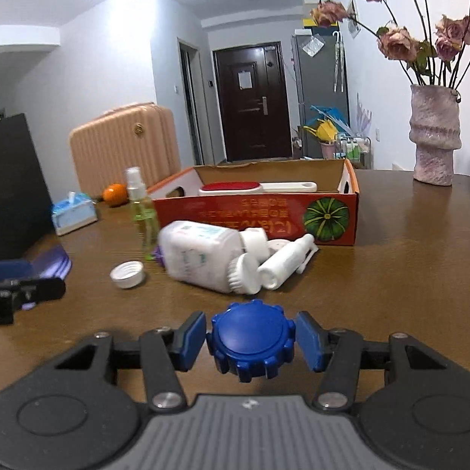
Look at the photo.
Question: Given a 7 cm finger opening, is the white bottle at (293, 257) too wide?
1: No
2: Yes
Answer: 1: No

Question: If the blue cap at (251, 339) were picked up and set down at the red cardboard box at (327, 212), which way would it have moved across the image: left or right?
1: left
2: right
Answer: 2: right

Question: From the camera's point of view, does the red cardboard box at (327, 212) need to move closer or farther to get to the blue cap at (251, 339)?
1: closer
2: farther
Answer: 1: closer

Question: Is the blue cap at (251, 339) a place that the white bottle reaches by moving closer to the camera or farther from the camera?
1: closer
2: farther
Answer: 1: closer

